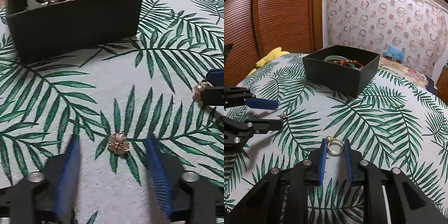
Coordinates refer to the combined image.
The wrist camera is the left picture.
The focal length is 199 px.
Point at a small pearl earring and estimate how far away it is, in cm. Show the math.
Location: (118, 145)
Endpoints: (111, 134), (124, 154)
Apparent size = sqrt((124 - 111)^2 + (154 - 134)^2) = 24 px
Real size: about 1.7 cm
Distance = focal length * real size / apparent size = 199 * 1.7 / 24 = 14.1 cm
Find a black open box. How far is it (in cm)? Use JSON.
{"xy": [75, 15], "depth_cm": 16.2}
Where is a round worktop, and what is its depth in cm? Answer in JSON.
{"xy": [56, 102], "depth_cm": 15.4}
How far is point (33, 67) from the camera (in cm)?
17.7
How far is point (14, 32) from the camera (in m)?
0.145
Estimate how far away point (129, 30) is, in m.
0.203
